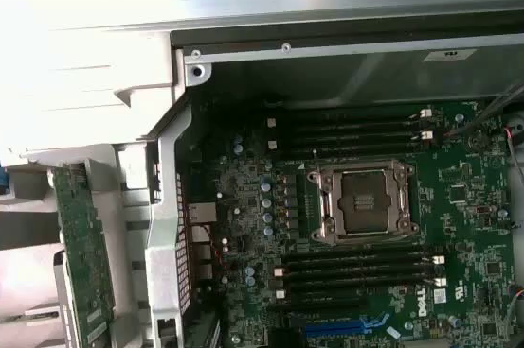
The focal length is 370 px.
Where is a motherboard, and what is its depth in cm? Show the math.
Location: (360, 231)
Opposite edges: (195, 252), (511, 238)
Size in the image = √((511 - 195)² + (252 - 238)²) = 316 px
True size ≈ 30.2 cm
Distance from the camera = focal length · true size / size in the image = 370 · 30.2 / 316 = 35.4 cm
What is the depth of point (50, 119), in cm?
37.1
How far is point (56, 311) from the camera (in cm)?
34.4
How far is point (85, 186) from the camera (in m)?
0.326
